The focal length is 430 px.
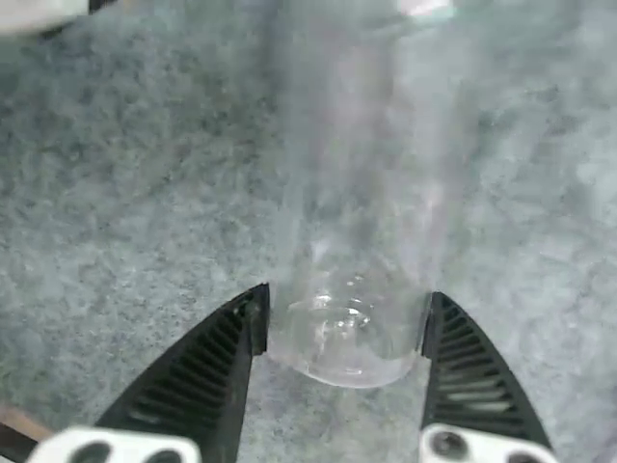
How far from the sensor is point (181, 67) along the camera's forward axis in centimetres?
12.1

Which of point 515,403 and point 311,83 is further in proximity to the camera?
point 311,83

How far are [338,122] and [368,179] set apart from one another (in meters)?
0.020

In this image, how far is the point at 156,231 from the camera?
0.447ft

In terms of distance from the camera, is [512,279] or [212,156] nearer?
[212,156]

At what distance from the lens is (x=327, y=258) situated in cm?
14.4

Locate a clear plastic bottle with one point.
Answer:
(352,193)

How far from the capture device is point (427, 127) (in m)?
0.132

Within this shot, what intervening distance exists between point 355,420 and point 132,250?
103mm

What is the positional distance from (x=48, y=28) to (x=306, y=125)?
73mm

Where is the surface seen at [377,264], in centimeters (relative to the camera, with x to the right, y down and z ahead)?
(2.0, 1.1, 14.6)

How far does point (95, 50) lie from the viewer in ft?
0.387

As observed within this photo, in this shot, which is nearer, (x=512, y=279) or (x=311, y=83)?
(x=311, y=83)

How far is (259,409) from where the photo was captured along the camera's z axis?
164mm

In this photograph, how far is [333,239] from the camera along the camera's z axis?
14.2 centimetres

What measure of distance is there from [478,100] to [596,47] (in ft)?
0.126

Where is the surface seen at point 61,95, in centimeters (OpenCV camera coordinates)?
(-7.1, -3.8, 12.1)

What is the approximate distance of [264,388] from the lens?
0.526 ft
